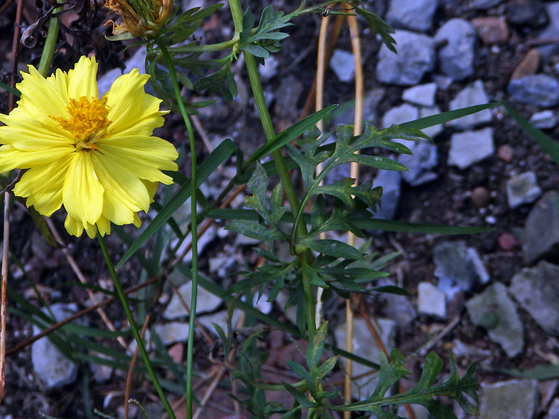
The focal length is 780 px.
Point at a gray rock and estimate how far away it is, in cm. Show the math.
Position in the image: (52, 355)
Edges: (51, 388), (56, 304)
Span in the image = √((56 - 51)² + (388 - 304)²) = 84 px
Physical span ≈ 3.4 cm
Distance = focal length · physical span / span in the image = 780 · 3.4 / 84 = 31.6 cm
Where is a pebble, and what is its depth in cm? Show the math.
Position in the image: (498, 318)
Edges: (482, 292), (519, 352)
Span in the image = √((519 - 482)² + (352 - 292)²) = 70 px
Physical span ≈ 2.8 cm
Distance = focal length · physical span / span in the image = 780 · 2.8 / 70 = 31.2 cm
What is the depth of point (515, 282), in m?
0.313
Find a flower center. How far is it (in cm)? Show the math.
Position in the image: (86, 121)
Edges: (80, 149), (91, 97)
Span in the image = √((91 - 80)² + (149 - 97)²) = 53 px
Physical span ≈ 1.4 cm
Distance = focal length · physical span / span in the image = 780 · 1.4 / 53 = 20.6 cm
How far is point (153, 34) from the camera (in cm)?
20.6
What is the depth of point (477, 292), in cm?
31.6
